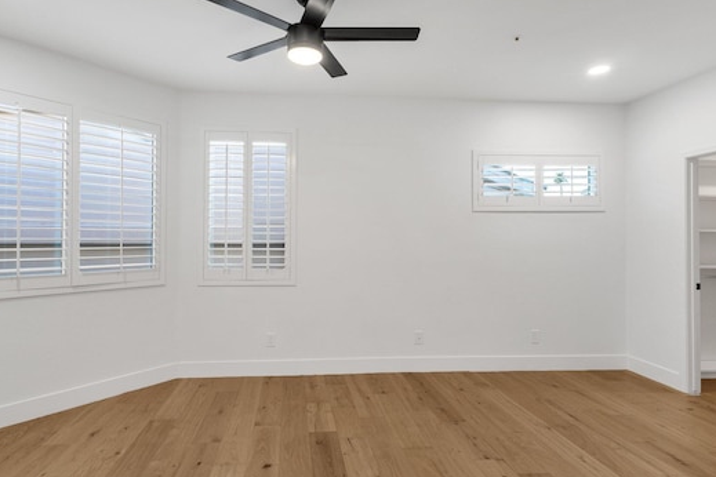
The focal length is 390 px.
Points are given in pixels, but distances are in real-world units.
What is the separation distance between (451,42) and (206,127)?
2425 mm

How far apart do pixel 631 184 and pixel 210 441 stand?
4735 mm

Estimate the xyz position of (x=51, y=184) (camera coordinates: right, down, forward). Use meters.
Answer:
(-2.47, -0.44, 2.89)

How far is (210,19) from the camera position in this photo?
8.19 feet

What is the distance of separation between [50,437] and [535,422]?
11.5ft

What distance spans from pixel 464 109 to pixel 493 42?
4.23 feet

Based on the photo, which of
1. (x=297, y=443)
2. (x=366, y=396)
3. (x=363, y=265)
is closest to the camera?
(x=297, y=443)

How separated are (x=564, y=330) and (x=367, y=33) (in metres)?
3.75

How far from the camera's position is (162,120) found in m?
3.62

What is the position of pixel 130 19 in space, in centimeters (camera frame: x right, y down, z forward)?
(-155, -148, 247)

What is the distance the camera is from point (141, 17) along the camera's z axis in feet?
8.03

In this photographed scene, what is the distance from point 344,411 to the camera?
3.11 metres

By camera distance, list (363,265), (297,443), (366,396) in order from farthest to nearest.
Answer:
(363,265) > (366,396) > (297,443)

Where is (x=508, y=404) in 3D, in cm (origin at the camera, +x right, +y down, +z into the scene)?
(124, 139, 338)

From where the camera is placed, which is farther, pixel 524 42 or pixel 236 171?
pixel 236 171

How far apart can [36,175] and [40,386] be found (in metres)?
1.65

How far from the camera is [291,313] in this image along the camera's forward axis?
12.8 feet

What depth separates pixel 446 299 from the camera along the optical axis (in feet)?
13.7

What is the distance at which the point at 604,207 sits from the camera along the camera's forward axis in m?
4.42

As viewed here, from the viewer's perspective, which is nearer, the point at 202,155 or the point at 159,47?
the point at 159,47

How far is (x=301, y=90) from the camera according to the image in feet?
12.5

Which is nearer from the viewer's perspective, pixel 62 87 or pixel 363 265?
pixel 62 87

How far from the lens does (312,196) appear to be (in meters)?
3.96
